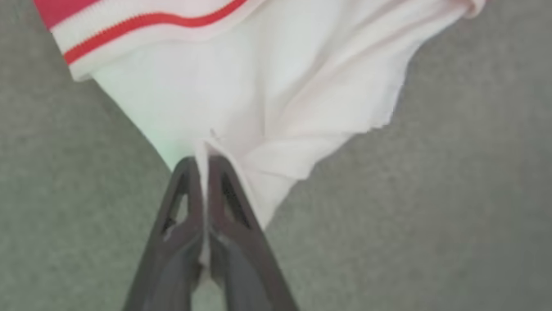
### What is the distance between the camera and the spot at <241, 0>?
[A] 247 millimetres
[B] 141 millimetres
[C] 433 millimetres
B

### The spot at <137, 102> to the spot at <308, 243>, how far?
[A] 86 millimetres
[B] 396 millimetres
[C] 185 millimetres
A

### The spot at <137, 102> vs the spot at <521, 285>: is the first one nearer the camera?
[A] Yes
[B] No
A

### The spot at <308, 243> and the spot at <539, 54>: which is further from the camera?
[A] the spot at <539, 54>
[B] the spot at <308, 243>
A

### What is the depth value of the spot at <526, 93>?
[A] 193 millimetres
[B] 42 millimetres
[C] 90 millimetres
A

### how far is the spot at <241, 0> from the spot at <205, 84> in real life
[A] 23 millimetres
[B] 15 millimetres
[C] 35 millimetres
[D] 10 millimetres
C

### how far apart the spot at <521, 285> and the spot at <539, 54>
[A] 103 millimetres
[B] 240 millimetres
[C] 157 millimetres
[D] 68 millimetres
A

